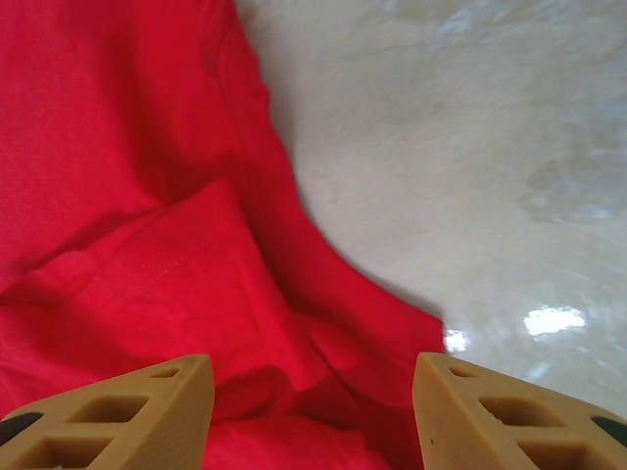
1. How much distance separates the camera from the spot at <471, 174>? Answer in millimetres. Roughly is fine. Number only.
139
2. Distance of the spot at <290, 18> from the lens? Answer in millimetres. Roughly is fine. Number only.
144
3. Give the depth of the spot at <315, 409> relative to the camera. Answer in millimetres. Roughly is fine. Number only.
163
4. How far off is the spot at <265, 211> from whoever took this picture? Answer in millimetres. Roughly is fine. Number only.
161
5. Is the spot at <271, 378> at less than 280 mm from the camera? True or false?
True
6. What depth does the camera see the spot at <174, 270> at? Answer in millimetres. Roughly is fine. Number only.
163
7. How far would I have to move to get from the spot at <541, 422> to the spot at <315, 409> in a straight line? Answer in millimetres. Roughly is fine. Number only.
112
